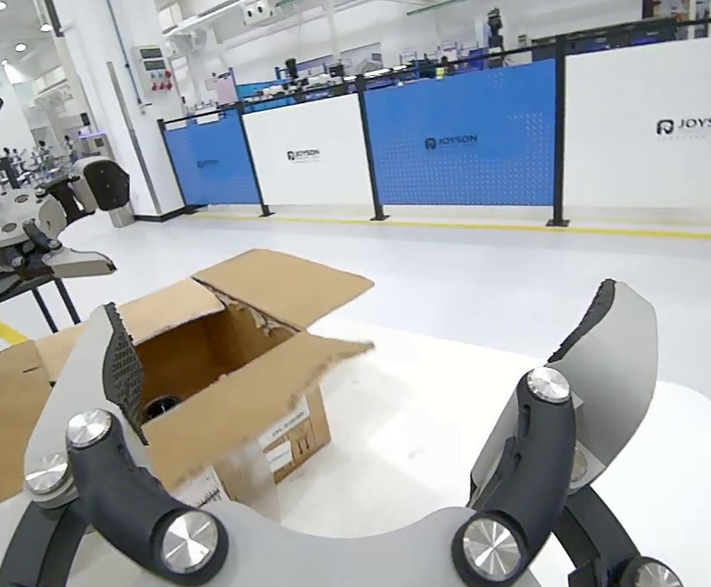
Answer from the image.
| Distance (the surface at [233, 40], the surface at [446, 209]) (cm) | 445.1 |
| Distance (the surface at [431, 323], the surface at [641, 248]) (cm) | 138.0 |
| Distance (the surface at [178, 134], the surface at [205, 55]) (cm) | 204.4 |
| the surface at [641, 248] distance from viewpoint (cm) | 229.8 |
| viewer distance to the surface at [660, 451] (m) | 0.437 |
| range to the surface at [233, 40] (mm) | 5605 |
